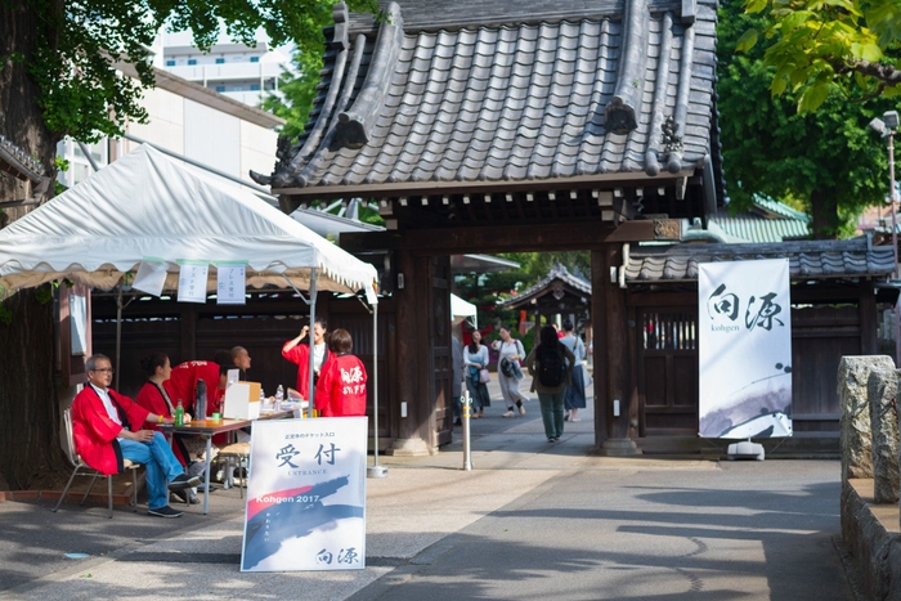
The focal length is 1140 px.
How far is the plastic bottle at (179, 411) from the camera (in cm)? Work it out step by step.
Edge pixels: (179, 399), (179, 426)
Actual size ≈ 26.1 cm
Size in the image = 426 - 399 = 27 px
Depth = focal length × actual size / size in the image = 1140 × 26.1 / 27 = 1102.0 cm
